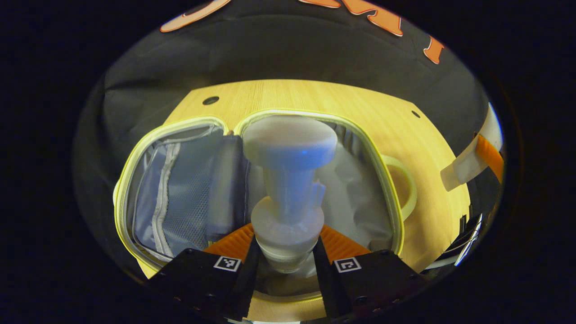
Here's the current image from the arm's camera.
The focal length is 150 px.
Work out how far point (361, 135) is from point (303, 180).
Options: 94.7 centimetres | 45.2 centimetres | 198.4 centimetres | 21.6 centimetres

21.6 centimetres

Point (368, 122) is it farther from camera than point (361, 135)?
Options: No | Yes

Yes

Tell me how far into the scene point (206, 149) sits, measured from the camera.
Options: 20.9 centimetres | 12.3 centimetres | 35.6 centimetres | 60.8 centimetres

20.9 centimetres

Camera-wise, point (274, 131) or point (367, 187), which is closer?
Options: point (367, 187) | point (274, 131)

point (274, 131)

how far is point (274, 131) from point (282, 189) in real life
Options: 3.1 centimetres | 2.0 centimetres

3.1 centimetres

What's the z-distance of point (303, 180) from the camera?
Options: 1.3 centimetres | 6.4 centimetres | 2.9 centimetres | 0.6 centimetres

6.4 centimetres

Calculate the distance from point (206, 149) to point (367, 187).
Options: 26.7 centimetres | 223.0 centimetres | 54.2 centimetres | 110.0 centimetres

26.7 centimetres

